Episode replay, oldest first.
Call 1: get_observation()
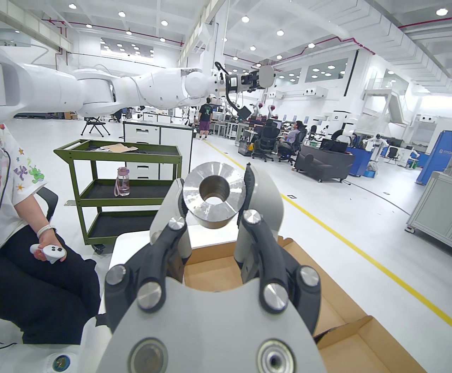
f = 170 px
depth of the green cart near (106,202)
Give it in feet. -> around 3.6 feet
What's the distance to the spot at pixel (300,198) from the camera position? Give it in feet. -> around 8.0 feet
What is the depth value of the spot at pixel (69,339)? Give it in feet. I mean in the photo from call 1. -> around 1.6 feet
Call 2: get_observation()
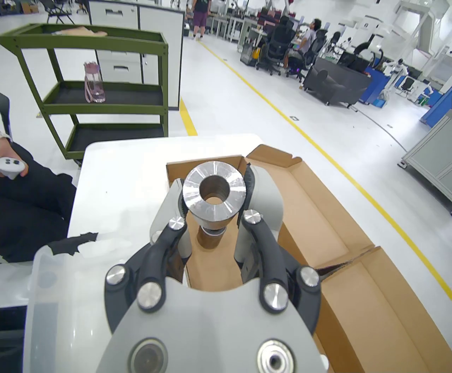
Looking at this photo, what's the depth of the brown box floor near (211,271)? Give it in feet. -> around 1.1 feet
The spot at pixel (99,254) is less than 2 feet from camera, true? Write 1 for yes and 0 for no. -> 1
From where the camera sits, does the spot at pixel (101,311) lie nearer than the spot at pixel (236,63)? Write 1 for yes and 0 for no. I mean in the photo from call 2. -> 1
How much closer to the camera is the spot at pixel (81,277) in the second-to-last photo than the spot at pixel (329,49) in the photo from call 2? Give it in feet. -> 7.7 feet
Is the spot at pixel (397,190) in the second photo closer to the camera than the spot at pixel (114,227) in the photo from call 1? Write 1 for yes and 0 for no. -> 0
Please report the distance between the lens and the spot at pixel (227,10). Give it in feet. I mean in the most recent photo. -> around 14.2 feet
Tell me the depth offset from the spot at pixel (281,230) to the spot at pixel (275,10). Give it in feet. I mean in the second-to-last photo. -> around 6.0 feet
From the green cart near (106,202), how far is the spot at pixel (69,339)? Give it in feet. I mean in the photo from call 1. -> around 2.5 feet
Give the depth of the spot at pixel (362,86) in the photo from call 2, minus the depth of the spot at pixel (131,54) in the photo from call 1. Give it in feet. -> -11.8 feet
